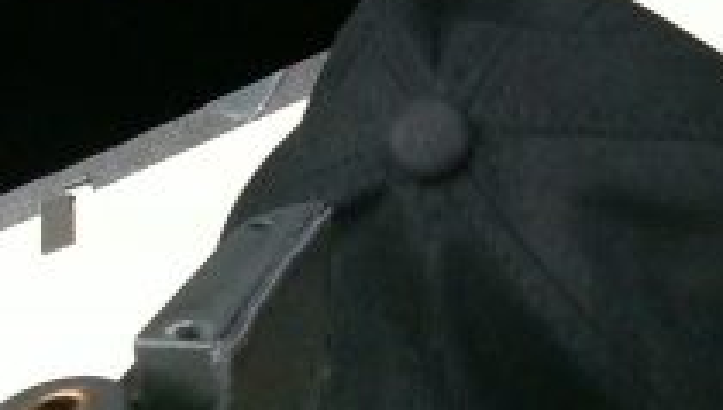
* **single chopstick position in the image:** single chopstick not visible
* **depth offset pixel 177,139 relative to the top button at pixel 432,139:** 1291 mm
